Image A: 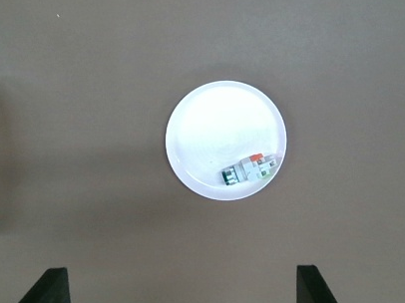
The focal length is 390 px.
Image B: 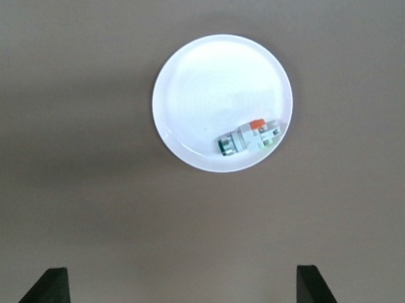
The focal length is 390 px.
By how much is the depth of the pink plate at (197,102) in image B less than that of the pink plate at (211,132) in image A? 81 millimetres
